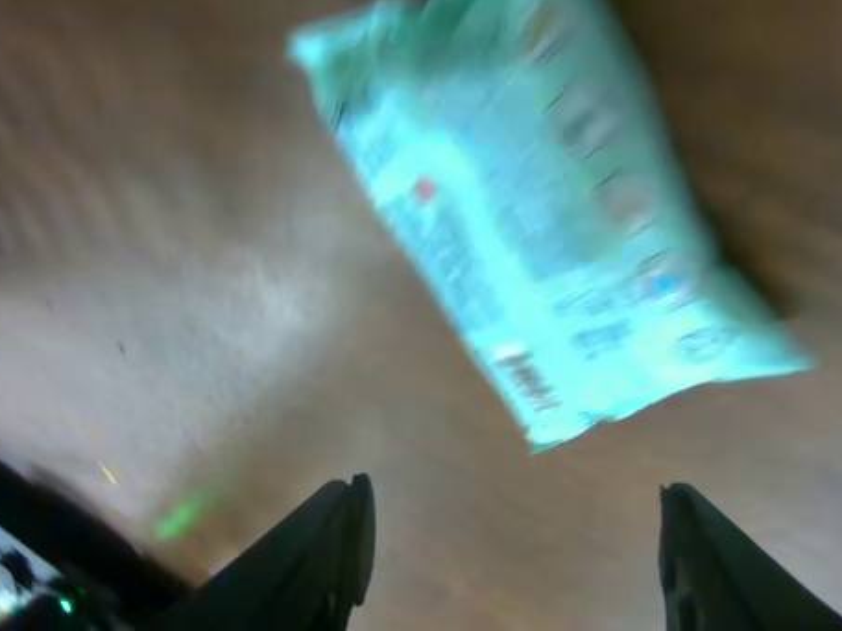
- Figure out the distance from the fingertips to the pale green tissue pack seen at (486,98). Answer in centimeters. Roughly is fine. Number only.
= 9
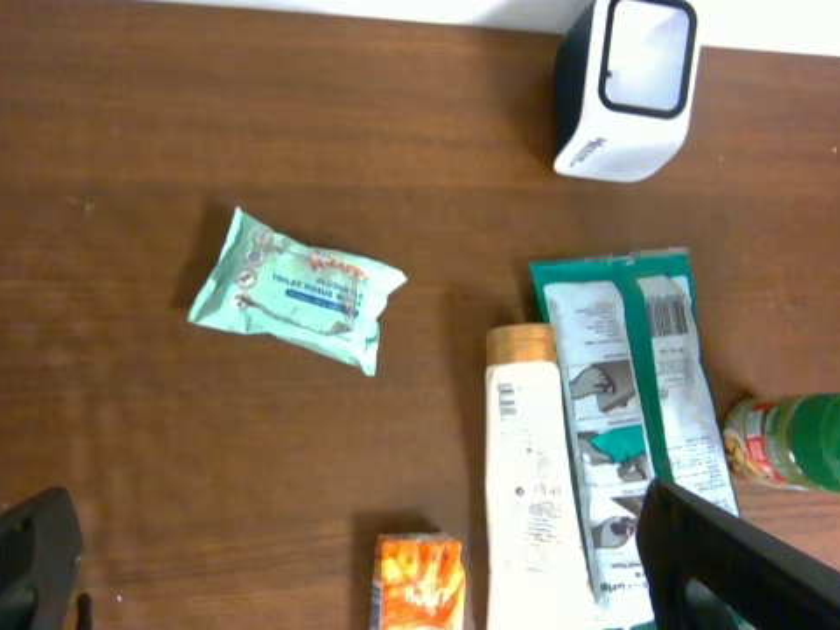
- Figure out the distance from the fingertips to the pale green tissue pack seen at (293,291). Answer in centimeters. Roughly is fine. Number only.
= 28
